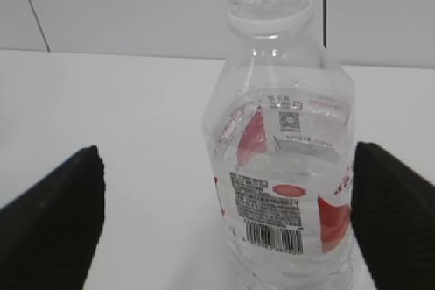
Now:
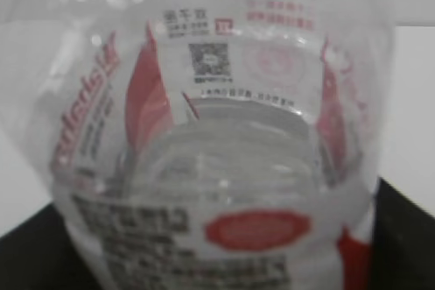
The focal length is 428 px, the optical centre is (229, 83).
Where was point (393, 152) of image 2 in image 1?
hidden
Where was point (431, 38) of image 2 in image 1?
[414, 83]
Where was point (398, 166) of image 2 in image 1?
hidden
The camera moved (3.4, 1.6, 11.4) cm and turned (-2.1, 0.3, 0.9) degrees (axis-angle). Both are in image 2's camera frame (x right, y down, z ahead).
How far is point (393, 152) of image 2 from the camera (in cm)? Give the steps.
In image 1: hidden, so can't triangulate
Estimated depth ≈ 23.8 cm
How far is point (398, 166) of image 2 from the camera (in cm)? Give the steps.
In image 1: hidden, so can't triangulate
Estimated depth ≈ 22.9 cm
